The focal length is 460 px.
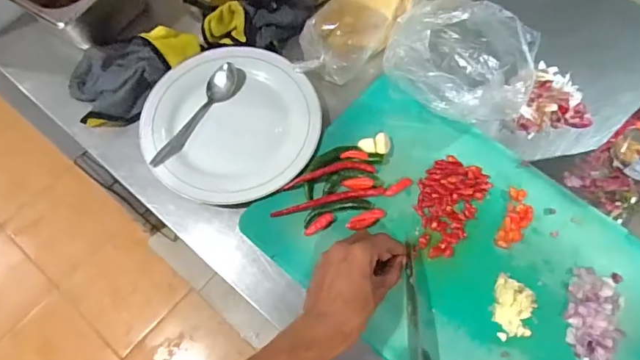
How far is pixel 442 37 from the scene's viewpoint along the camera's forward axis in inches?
26.02

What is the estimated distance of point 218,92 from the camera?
1.960ft

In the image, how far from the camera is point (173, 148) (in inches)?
22.75

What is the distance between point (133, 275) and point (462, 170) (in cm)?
117.1

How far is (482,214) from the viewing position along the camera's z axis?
1.787ft

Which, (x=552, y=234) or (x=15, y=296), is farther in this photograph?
(x=15, y=296)

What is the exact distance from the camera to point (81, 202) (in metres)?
1.67

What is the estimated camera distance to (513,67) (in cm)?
61.0

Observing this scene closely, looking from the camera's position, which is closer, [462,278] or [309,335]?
[309,335]

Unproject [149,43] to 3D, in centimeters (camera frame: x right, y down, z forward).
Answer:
(-22.3, -17.8, 60.7)

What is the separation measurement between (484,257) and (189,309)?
1064 millimetres

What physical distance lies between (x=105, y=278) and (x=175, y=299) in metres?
0.22

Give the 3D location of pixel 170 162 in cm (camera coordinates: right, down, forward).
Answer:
(-18.4, -2.1, 57.1)

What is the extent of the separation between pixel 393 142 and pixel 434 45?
0.581 ft

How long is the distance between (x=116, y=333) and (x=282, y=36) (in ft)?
3.74

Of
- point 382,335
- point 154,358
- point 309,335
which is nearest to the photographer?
point 309,335

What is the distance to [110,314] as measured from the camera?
1.40m

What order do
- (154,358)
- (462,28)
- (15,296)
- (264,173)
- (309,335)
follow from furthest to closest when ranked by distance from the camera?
(15,296)
(154,358)
(462,28)
(264,173)
(309,335)

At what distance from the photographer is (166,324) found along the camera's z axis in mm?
1360

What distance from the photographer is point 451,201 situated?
545 mm

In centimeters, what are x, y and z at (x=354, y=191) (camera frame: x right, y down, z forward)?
(4.1, 1.4, 55.1)

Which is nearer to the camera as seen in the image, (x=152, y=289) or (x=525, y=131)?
(x=525, y=131)

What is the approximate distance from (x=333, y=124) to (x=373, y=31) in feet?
0.43
